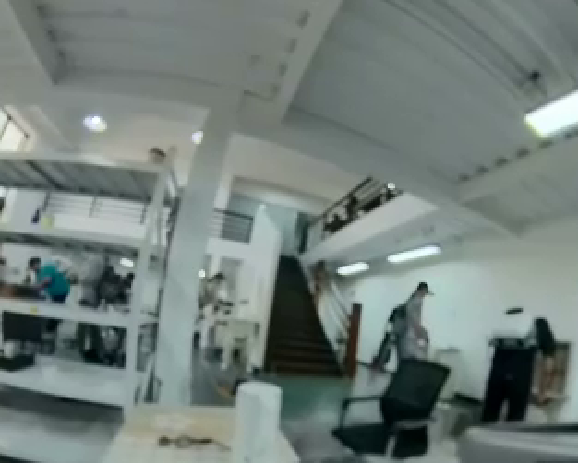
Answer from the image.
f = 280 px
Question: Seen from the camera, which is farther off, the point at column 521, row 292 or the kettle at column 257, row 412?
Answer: the point at column 521, row 292

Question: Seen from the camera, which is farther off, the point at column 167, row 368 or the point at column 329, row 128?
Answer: the point at column 329, row 128

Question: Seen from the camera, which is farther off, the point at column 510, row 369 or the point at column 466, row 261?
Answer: the point at column 466, row 261

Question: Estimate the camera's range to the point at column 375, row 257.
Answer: ~5.82 metres

